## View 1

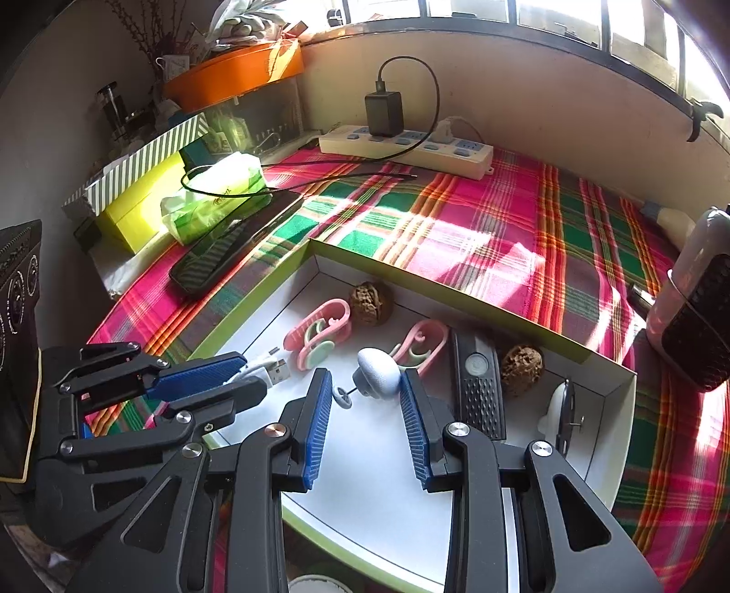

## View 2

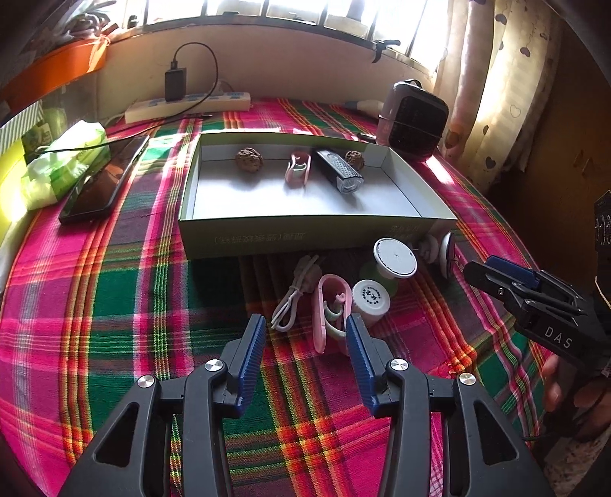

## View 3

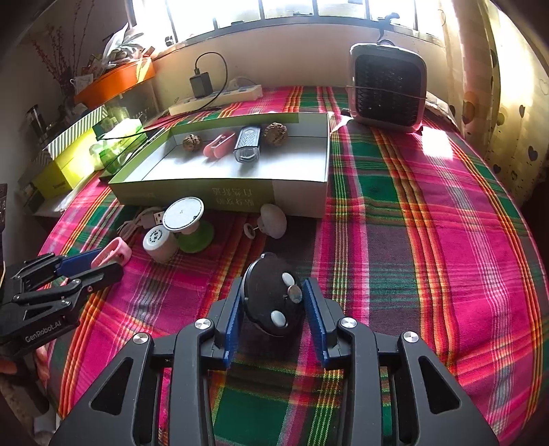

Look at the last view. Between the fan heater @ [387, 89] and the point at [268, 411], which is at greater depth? The fan heater @ [387, 89].
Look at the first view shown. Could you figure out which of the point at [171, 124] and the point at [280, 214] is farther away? The point at [171, 124].
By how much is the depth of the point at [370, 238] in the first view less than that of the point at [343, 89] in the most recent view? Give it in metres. 0.202 m.
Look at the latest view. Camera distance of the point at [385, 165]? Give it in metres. 0.202 m.
